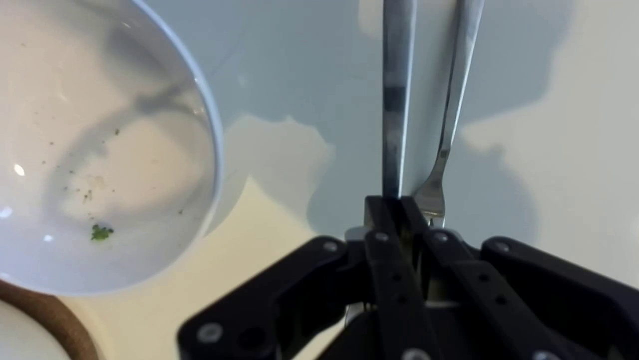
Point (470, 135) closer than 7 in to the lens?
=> no
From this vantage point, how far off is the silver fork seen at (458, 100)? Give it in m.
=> 0.224 m
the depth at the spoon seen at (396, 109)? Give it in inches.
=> 6.2 in
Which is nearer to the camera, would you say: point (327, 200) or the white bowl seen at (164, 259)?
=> the white bowl seen at (164, 259)
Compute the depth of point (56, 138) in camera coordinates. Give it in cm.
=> 23.2 cm
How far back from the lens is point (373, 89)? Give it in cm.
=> 22.5 cm
